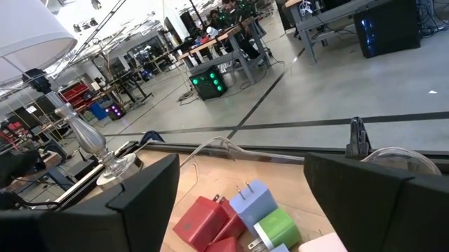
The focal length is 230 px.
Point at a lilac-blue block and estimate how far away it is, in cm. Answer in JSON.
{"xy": [253, 207], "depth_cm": 25.5}
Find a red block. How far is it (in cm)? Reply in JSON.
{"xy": [205, 218], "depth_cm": 27.3}
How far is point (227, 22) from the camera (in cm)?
337.5
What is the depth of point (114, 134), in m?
4.714
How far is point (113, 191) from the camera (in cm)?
6.9
